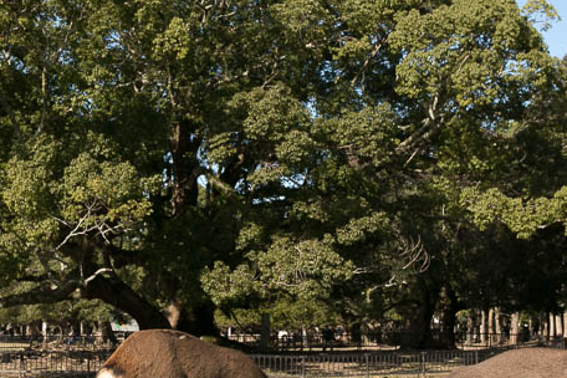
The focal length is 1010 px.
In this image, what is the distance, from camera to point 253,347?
51739 millimetres

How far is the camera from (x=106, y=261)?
109ft

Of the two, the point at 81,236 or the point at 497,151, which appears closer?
the point at 81,236

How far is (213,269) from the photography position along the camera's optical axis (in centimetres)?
3338

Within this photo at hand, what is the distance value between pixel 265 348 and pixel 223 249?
17.5 meters

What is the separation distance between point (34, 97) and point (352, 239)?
37.8 feet

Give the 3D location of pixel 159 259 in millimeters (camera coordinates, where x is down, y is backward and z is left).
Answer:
(2384, -33927, 4201)

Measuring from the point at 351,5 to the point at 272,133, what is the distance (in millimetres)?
5685

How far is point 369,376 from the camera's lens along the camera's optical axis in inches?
1352

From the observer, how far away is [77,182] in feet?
93.3

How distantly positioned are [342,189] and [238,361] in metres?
27.3

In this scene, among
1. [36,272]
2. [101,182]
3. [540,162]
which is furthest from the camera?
[540,162]

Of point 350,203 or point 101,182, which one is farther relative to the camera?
point 350,203

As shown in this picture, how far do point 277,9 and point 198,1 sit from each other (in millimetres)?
2886

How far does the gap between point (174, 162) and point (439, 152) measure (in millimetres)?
9701

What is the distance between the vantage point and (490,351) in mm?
52230

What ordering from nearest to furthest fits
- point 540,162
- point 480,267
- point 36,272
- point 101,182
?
point 101,182, point 36,272, point 540,162, point 480,267

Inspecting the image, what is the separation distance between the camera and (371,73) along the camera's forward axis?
37568 millimetres

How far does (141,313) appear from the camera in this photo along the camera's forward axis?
36256 mm

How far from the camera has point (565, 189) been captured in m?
36.7

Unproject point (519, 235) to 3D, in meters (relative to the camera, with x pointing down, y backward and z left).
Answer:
(1.61, -36.14, -8.14)

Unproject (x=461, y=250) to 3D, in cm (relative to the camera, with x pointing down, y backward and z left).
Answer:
(320, -5386, -923)

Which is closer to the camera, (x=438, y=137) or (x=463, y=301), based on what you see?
(x=438, y=137)
